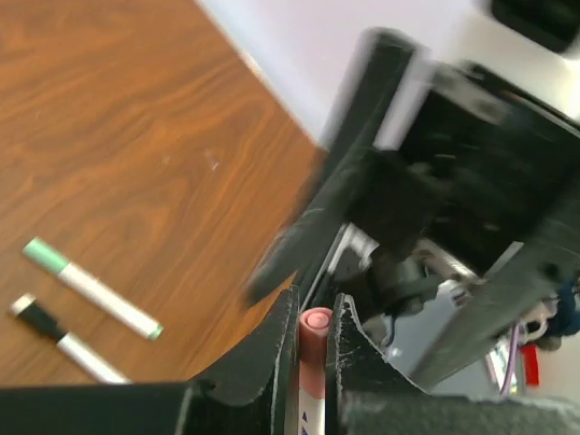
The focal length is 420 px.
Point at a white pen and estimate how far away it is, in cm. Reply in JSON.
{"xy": [38, 251], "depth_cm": 31.9}
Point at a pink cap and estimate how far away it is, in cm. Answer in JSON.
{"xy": [315, 321], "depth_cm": 12.7}
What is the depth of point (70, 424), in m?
0.03
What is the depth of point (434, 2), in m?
0.60
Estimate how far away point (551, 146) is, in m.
0.14
